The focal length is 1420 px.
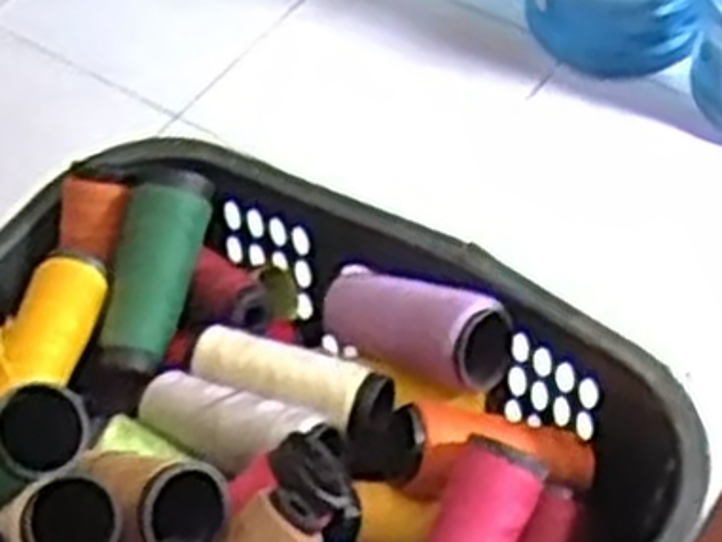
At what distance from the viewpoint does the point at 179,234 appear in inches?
31.43

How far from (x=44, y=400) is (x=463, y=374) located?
22.4 centimetres

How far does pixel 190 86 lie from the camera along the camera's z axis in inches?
77.80

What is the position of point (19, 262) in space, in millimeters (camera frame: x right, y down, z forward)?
(-194, -5, 816)

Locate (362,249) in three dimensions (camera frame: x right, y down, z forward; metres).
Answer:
(0.001, -0.013, 0.828)

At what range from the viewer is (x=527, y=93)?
6.334ft

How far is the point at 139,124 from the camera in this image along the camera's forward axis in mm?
1958

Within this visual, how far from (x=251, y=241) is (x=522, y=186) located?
110.1cm

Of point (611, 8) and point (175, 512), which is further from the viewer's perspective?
point (611, 8)

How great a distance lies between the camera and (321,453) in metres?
0.71

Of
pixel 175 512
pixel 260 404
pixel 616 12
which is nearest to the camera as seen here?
pixel 175 512

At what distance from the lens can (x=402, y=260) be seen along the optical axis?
807mm

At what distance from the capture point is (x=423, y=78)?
197.7 cm

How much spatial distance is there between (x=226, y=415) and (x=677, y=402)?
0.23 m

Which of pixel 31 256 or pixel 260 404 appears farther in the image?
pixel 31 256

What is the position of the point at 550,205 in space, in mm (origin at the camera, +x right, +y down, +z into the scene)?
(258, -89, 1920)

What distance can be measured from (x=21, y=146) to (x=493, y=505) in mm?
1343

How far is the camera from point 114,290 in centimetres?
78.7

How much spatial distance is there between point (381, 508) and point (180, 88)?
4.331ft

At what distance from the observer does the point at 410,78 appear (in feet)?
6.49

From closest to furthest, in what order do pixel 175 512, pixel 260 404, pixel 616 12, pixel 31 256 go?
1. pixel 175 512
2. pixel 260 404
3. pixel 31 256
4. pixel 616 12

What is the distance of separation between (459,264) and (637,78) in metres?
1.20

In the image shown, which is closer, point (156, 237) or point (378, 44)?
point (156, 237)
